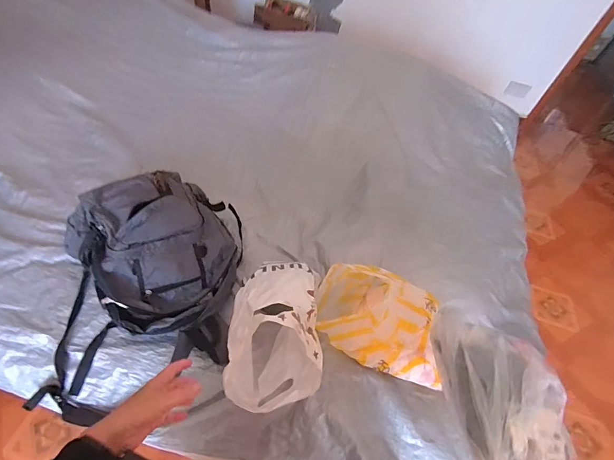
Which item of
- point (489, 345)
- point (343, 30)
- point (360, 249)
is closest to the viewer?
point (489, 345)

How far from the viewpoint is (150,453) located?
1003 mm

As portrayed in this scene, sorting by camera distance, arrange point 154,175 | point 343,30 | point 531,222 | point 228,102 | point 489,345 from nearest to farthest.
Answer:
point 489,345
point 154,175
point 228,102
point 531,222
point 343,30

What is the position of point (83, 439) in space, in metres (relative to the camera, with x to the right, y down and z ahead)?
(-0.252, 0.237, 0.390)

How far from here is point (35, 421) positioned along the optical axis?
1.075 metres

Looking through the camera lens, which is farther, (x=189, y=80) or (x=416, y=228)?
(x=189, y=80)

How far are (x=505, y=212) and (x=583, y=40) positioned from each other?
184.6 cm

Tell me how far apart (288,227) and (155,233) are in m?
0.377

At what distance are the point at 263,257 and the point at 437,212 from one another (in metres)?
0.488

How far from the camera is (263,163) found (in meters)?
1.156

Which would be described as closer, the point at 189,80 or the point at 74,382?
the point at 74,382

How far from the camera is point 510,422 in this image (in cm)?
45.2

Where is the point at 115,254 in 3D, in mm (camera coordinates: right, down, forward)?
(-375, 48, 680)

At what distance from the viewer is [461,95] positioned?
1539mm

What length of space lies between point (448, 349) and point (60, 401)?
2.406ft

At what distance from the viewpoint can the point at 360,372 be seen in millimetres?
701

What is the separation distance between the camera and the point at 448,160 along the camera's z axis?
125.9cm

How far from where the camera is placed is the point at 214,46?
1516 mm

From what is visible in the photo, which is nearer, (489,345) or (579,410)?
(489,345)

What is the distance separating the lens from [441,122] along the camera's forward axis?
1.374 metres

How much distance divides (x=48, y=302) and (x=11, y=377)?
0.159 metres

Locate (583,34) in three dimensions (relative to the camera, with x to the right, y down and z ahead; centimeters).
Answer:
(158.0, -112.9, 220.3)

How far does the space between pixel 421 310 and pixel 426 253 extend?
0.883ft
